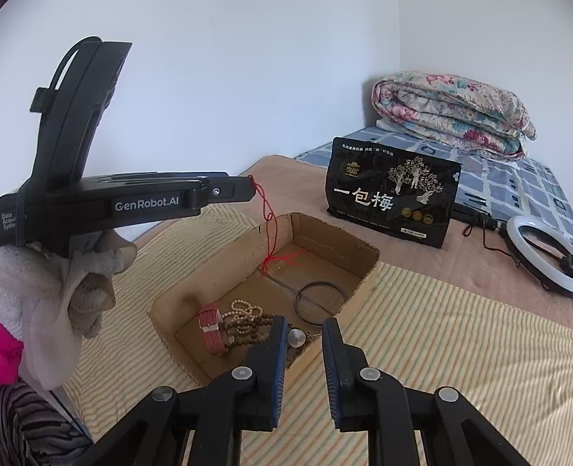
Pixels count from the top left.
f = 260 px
When you look at this picture and think about how far things are from the camera, which would you say is nearer, the point at (240, 345) or the point at (86, 215)? the point at (86, 215)
Has the point at (174, 131) got more than 0.7 meters of space between it and the camera? Answer yes or no. no
what depth is the point at (429, 69) at 1.123 meters
The point at (432, 198) or the point at (146, 382): which one is nearer the camera? the point at (146, 382)
